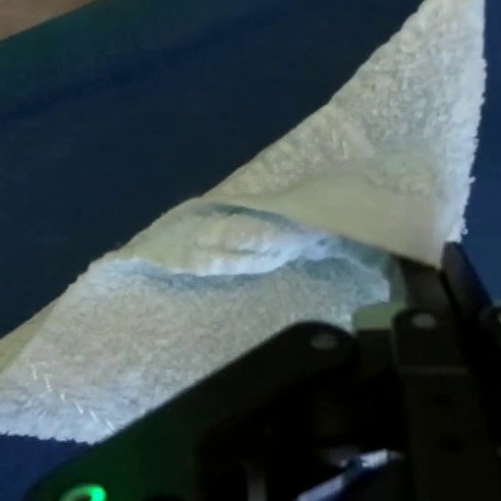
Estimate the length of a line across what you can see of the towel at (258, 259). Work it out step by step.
Real size ≈ 16.2 cm
Edges: (32, 436), (484, 84)
Size in pixels = √((484 − 32)² + (436 − 84)²) = 573 px
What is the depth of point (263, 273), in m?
0.195
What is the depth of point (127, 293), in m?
0.201
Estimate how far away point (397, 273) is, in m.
0.153
